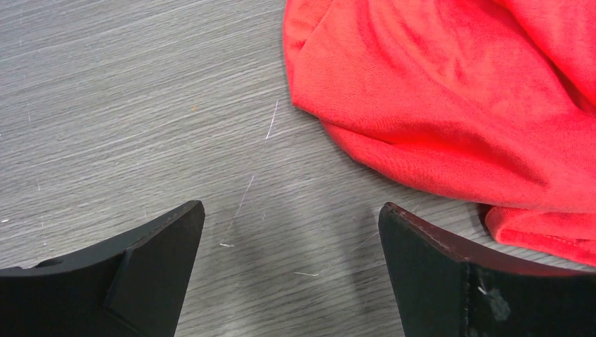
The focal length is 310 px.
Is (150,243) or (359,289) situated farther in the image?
(359,289)

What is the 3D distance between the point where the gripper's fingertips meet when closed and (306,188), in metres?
0.032

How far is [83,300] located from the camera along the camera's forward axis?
66 mm

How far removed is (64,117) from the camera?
0.688 feet

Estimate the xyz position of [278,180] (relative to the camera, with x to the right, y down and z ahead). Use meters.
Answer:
(-0.009, 0.005, 0.181)

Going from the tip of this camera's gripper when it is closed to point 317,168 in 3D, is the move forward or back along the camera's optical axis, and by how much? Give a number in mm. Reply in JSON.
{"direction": "forward", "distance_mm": 32}

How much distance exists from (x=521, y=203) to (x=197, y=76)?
0.201 metres

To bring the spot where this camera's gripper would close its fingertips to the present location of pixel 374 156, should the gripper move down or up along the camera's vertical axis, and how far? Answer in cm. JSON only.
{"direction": "up", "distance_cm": 2.6}

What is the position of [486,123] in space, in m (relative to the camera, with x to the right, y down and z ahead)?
(0.086, -0.022, 0.134)

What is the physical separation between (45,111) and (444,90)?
10.13 inches

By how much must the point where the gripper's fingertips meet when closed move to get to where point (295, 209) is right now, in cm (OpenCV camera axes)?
(0.4, 0.3, 2.5)

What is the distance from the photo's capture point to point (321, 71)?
0.177 metres

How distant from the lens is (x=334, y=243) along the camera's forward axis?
0.546 ft

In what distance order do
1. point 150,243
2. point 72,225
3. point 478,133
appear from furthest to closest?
point 72,225, point 478,133, point 150,243

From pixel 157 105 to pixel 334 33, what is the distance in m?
0.126

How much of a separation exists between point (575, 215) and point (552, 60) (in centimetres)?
7.5

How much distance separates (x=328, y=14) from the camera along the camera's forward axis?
7.56 inches

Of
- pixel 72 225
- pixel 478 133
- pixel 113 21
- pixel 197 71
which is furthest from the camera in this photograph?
pixel 113 21

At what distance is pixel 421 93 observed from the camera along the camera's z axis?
0.477 ft

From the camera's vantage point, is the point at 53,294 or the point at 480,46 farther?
the point at 480,46

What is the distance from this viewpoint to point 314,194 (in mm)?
176

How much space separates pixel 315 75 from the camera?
0.177 meters

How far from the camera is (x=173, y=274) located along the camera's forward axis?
115mm

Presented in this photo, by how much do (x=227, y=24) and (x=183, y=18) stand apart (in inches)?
1.41

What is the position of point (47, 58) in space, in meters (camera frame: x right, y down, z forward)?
(-0.188, -0.087, 0.228)

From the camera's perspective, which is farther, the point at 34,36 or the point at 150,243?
the point at 34,36

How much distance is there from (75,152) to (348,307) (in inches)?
7.76
